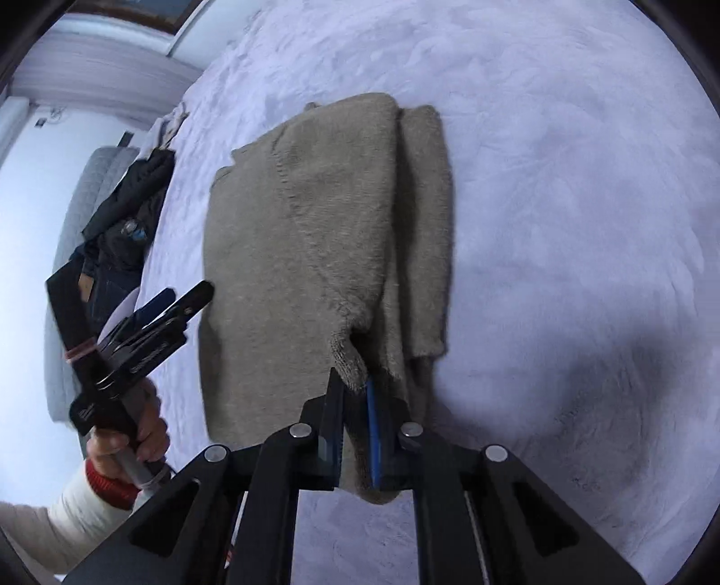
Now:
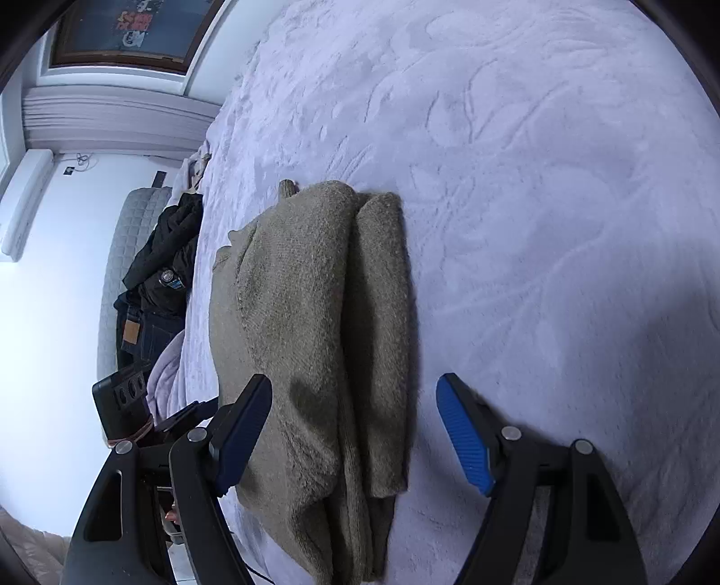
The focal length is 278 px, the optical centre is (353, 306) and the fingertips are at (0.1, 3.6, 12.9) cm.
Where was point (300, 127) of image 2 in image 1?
[332, 65]
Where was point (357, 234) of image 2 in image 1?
[406, 129]
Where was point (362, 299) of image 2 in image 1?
[406, 172]
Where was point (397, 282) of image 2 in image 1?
[443, 160]
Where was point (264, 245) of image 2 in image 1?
[308, 128]
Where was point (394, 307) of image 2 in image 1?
[441, 175]
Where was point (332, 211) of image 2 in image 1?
[385, 105]
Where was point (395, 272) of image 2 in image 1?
[440, 153]
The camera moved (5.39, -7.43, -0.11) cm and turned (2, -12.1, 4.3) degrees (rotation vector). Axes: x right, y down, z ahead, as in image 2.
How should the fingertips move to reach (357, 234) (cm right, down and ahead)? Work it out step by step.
Same point in image 1: (406, 129)
Lens distortion: too large to triangulate
Depth by eye ≈ 14.5 cm
Right of the camera = (x − centre x) × depth / focal length = (357 − 353) × 14.5 / 278 = 0.2 cm
Down from the camera = (y − centre y) × depth / focal length = (234 − 306) × 14.5 / 278 = -3.8 cm
From the fingertips = (right, down, depth) − fingertips = (0.2, -3.8, 14.5) − (0.1, 3.6, 12.9) = (0.1, -7.4, 1.6) cm
If I closed now, would that point be between the fingertips? no
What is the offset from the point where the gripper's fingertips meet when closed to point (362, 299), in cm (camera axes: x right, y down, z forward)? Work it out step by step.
Same point in image 1: (406, 172)
Lens distortion: too large to triangulate
Depth by eye ≈ 14.0 cm
Right of the camera = (x − centre x) × depth / focal length = (362 − 353) × 14.0 / 278 = 0.5 cm
Down from the camera = (y − centre y) × depth / focal length = (299 − 306) × 14.0 / 278 = -0.4 cm
From the fingertips = (right, down, depth) − fingertips = (0.5, -0.4, 14.0) − (0.1, 3.6, 12.9) = (0.4, -4.0, 1.1) cm
If I closed now, would that point be between the fingertips? no
